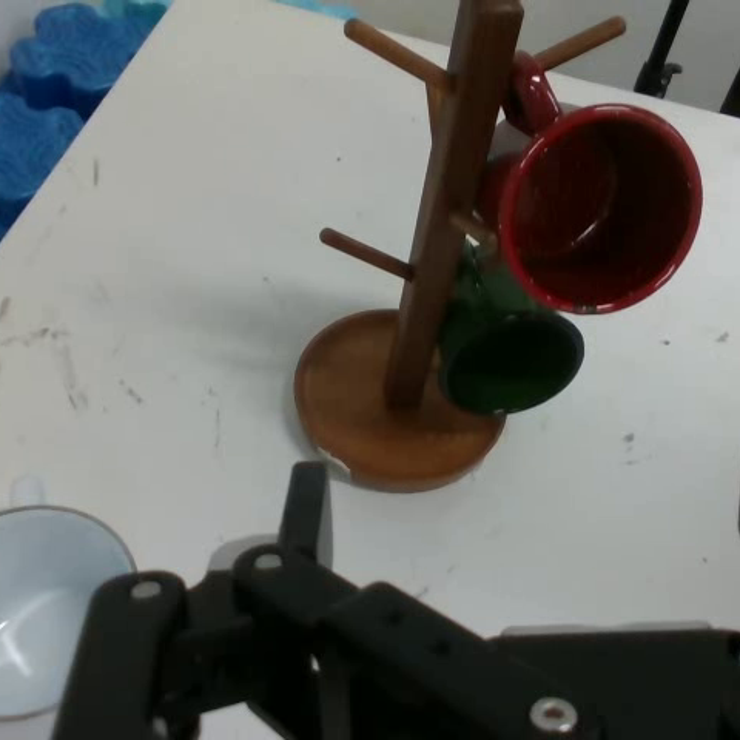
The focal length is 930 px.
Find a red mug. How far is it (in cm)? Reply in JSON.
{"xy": [592, 211], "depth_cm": 52.6}
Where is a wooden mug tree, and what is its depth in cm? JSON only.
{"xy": [372, 407], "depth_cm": 63.0}
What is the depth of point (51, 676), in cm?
52.1
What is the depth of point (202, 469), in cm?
60.6
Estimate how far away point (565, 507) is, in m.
0.622
